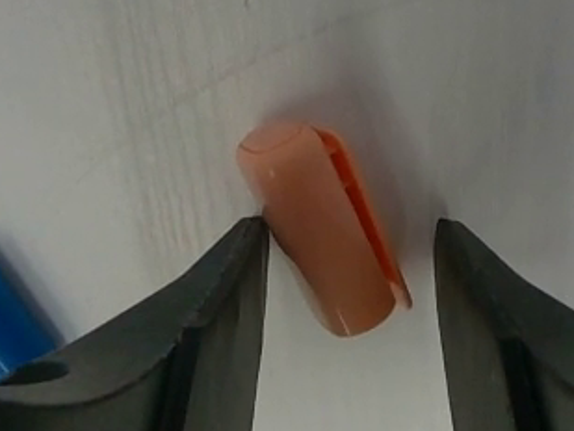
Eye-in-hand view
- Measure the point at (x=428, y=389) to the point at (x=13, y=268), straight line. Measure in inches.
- A straight line from the point at (x=428, y=389) to the point at (x=13, y=268) would be 3.8 in long.
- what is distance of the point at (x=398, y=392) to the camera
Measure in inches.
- Looking through the camera, the point at (x=398, y=392) is about 6.6 in away.
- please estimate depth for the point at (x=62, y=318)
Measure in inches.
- The range from the camera to the point at (x=62, y=318) is 6.8 in.
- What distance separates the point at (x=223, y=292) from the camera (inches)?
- From the viewpoint of this photo, the point at (x=223, y=292) is 4.1 in away.
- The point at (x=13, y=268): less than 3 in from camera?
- No.
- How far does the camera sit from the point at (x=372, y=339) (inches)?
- The point at (x=372, y=339) sits 6.4 in from the camera.
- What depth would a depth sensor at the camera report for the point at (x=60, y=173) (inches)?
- The z-distance from the camera to the point at (x=60, y=173) is 6.2 in.
